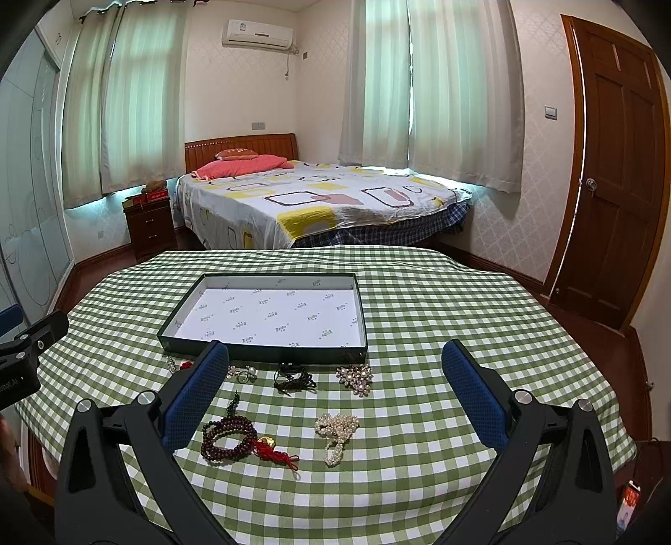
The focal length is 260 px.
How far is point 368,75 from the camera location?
1.727 metres

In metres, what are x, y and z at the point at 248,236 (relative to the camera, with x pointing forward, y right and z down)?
(0.955, -0.339, -0.132)

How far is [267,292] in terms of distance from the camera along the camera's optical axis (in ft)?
1.700

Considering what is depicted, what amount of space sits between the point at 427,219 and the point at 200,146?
7.514 feet

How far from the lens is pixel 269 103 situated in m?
2.537

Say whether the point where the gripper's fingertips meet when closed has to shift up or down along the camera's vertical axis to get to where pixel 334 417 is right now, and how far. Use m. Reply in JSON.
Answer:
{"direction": "down", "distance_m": 0.132}

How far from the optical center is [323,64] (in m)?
2.180

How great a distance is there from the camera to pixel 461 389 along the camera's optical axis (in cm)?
8.7

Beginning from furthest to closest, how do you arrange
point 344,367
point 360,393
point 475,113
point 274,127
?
point 274,127, point 475,113, point 344,367, point 360,393

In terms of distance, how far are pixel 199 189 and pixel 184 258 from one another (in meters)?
1.044

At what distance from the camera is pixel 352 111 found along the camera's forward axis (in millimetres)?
2015

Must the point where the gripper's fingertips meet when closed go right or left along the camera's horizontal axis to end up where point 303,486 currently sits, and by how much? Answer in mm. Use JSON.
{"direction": "left", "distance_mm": 34}

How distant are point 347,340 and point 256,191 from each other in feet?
3.337

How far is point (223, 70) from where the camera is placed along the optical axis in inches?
78.78

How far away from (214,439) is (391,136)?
6.997ft

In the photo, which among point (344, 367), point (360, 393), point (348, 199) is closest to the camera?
point (360, 393)

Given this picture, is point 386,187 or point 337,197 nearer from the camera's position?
point 337,197

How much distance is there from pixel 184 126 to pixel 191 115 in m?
0.203

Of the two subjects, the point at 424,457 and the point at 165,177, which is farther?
the point at 165,177

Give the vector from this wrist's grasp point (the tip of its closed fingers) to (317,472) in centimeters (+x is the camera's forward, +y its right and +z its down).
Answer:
(7.9, -2.1, 17.4)

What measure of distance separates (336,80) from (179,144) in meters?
1.701

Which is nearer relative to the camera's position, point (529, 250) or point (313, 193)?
point (313, 193)

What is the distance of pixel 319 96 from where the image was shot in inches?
93.91

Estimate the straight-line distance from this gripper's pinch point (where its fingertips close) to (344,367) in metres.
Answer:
0.235

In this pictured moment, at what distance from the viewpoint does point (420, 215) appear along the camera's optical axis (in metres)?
1.261

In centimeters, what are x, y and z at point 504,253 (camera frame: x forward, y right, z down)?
(155.2, 119.2, -12.4)

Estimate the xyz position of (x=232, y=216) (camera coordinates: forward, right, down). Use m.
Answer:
(1.041, -0.448, -0.232)
